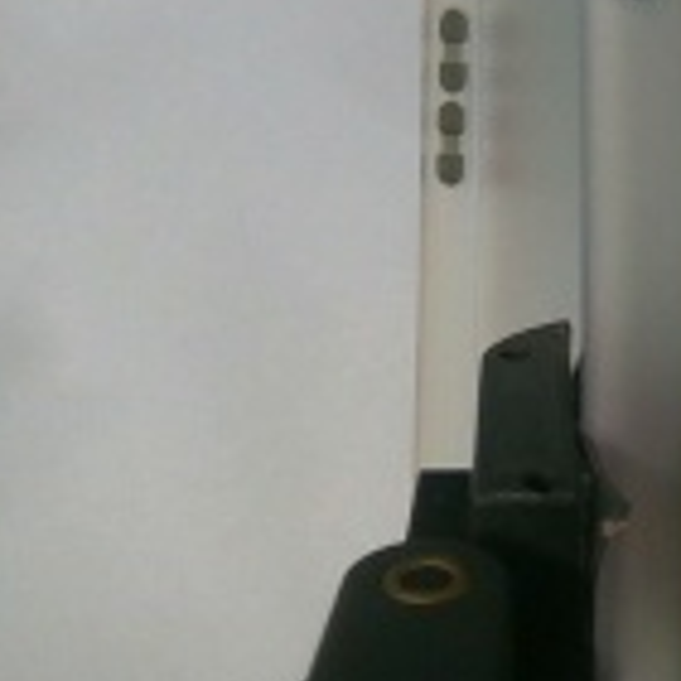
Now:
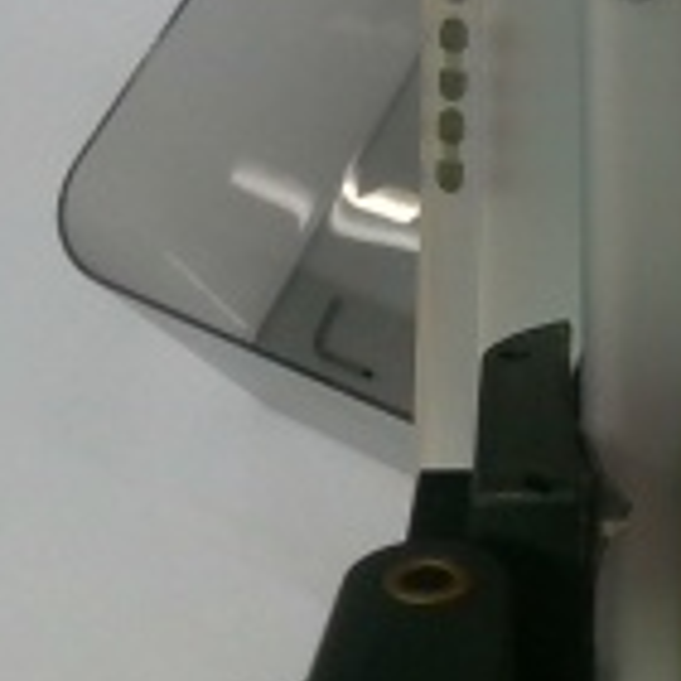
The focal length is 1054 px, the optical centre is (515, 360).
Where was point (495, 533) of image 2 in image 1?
on the gripper
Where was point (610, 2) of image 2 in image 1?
moved
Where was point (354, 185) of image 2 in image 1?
out of view
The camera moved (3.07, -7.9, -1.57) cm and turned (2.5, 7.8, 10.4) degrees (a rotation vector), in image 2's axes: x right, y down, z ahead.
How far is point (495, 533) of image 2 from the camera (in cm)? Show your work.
Match in image 1: it moves with the camera, so can't triangulate
Depth ≈ 7.7 cm
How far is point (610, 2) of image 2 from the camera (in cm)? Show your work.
Match in image 1: it moved, so can't triangulate
Depth ≈ 8.2 cm
